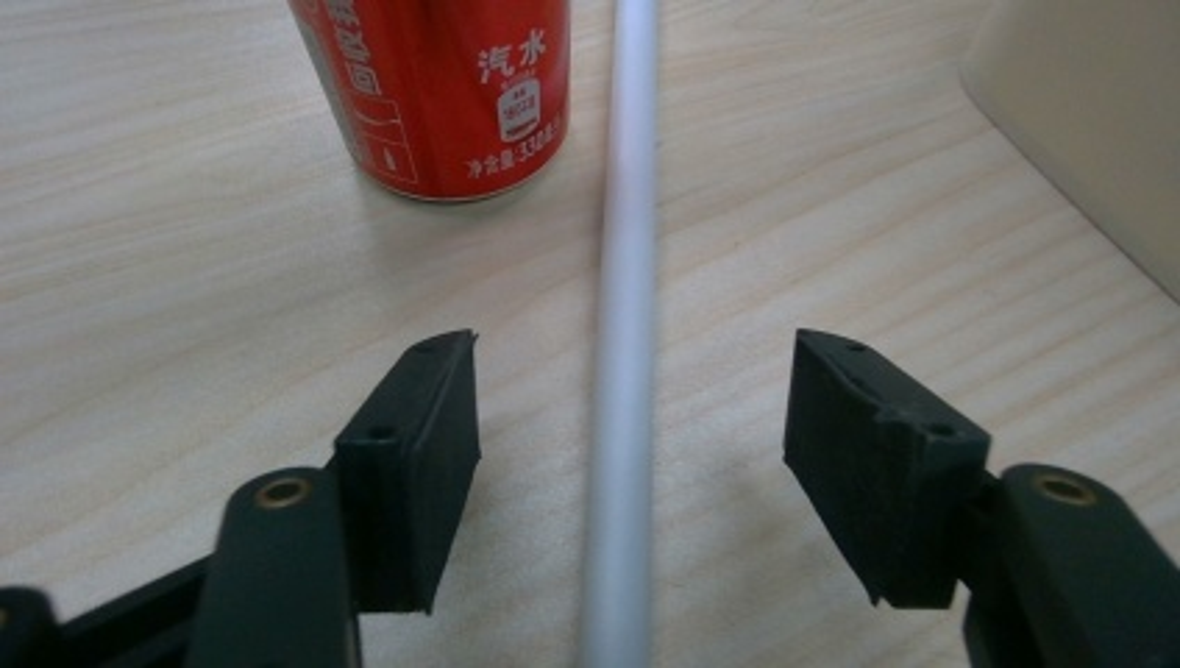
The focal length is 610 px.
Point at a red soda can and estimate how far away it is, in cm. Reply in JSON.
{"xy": [438, 90], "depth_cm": 11.6}
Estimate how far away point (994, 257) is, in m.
0.14
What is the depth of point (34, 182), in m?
0.14
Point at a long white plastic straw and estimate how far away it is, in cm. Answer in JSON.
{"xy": [622, 335], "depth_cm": 12.4}
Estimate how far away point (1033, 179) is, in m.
0.16
